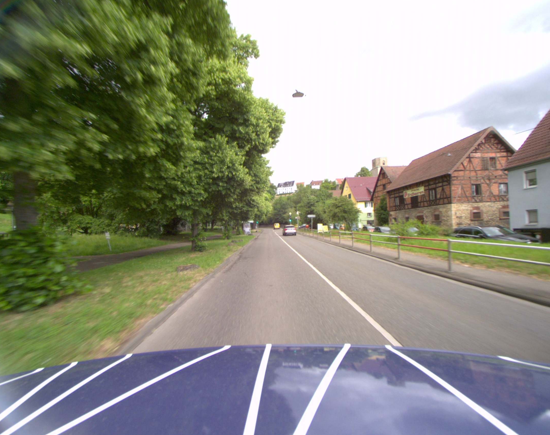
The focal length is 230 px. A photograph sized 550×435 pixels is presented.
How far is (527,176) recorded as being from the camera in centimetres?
1825

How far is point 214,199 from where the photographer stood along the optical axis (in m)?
17.4

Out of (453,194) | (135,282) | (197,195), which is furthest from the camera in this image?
(453,194)

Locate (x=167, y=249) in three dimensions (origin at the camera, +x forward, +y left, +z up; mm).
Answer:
(18493, 8758, -2650)

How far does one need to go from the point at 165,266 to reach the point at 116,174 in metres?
4.58

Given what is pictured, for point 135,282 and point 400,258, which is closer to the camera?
point 135,282

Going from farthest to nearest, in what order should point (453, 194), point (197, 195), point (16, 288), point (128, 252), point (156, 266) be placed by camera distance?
point (453, 194)
point (128, 252)
point (197, 195)
point (156, 266)
point (16, 288)

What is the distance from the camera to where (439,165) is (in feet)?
95.1

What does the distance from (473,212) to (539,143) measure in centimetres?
925

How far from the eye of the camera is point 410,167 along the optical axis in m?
37.1

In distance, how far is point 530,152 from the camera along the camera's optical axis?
18389mm

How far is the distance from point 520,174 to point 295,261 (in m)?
20.3

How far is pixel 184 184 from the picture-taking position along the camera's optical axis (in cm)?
1043

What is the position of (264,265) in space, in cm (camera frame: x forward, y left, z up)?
(970, 45, -203)

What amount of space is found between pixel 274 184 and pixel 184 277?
6554 centimetres

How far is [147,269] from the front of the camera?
877 centimetres

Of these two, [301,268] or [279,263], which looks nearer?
[301,268]

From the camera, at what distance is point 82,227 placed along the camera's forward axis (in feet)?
82.2

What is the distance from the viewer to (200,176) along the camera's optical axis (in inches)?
424

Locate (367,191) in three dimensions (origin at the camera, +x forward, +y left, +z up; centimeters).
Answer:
(6180, -2392, 657)

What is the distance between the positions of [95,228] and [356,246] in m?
26.4

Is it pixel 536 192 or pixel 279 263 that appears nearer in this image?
pixel 279 263

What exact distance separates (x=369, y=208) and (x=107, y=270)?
59.7 metres
